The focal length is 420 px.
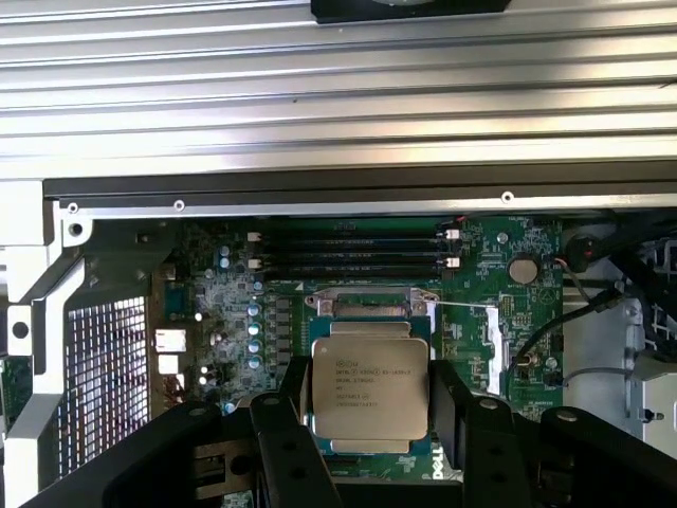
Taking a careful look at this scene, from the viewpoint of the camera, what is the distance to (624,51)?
324mm

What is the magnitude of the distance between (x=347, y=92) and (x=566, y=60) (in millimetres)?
177

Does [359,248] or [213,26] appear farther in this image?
[213,26]

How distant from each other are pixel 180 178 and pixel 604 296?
26.4 centimetres

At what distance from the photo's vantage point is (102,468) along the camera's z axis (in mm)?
76

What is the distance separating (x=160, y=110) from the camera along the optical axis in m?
0.359

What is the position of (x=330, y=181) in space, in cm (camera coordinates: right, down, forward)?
(-0.3, -3.2, 17.2)

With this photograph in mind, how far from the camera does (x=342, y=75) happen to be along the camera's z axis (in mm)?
346

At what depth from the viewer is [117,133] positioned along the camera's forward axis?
36.1 centimetres

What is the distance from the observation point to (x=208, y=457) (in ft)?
0.307

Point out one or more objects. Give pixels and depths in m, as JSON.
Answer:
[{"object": "cpu", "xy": [367, 387], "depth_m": 0.137}]

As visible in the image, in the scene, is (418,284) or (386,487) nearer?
(386,487)

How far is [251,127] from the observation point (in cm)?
35.3

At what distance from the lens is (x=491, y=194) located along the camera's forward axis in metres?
0.167

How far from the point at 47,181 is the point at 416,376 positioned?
179 millimetres

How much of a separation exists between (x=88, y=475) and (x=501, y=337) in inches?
9.46

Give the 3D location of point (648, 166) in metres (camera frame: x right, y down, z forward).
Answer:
(0.121, -0.036, 0.161)

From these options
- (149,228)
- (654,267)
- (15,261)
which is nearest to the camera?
(15,261)
